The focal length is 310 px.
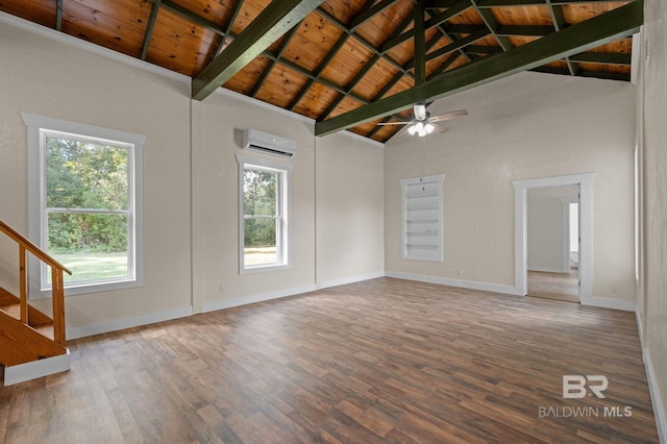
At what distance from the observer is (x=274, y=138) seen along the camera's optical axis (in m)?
5.32

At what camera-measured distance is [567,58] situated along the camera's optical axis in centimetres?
467

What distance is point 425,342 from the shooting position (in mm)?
3422

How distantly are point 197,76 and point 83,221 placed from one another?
8.03 feet

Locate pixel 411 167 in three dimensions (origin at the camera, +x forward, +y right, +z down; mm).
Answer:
(7363, 1859, -1310)

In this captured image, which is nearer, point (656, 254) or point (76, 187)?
point (656, 254)

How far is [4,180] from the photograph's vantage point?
124 inches

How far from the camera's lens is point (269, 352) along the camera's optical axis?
3160 mm

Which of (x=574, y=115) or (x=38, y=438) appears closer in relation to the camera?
(x=38, y=438)

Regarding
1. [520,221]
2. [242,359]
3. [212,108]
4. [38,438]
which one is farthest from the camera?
[520,221]

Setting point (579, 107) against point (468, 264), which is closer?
point (579, 107)

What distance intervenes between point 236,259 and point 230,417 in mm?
3159

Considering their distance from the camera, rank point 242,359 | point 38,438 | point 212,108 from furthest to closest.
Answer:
point 212,108
point 242,359
point 38,438

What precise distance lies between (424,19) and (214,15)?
316 centimetres

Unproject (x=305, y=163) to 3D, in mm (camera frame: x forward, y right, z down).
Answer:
(6113, -549, -1171)

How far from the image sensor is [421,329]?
151 inches

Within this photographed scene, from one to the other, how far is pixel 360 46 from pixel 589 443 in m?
5.42

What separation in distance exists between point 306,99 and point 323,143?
1002 millimetres

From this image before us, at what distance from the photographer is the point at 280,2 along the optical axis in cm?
297

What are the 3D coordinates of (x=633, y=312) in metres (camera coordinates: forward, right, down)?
(4.56, 4.45, 1.34)

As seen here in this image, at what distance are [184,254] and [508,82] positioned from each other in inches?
256

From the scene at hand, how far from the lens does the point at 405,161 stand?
294 inches

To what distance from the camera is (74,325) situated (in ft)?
11.7
